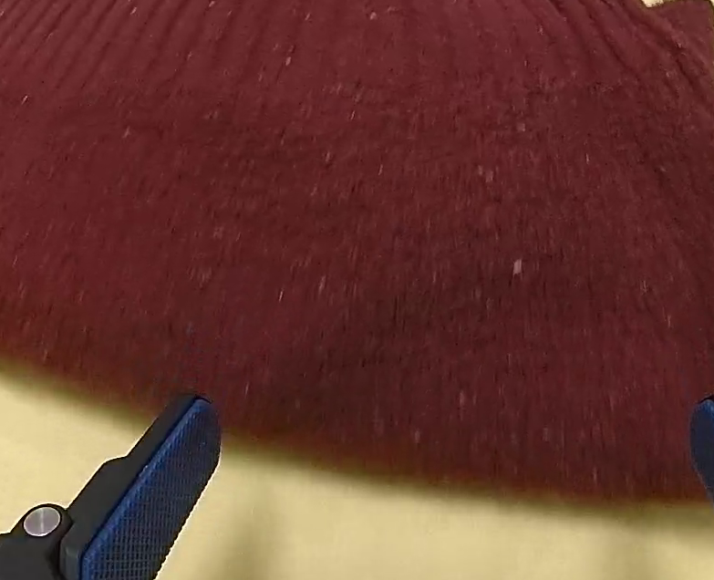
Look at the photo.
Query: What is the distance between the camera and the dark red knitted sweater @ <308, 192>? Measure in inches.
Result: 6.5 in
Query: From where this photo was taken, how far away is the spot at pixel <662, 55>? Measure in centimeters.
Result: 17.3 cm
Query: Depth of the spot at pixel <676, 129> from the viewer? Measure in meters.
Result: 0.160 m
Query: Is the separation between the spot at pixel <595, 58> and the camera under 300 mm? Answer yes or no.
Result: yes
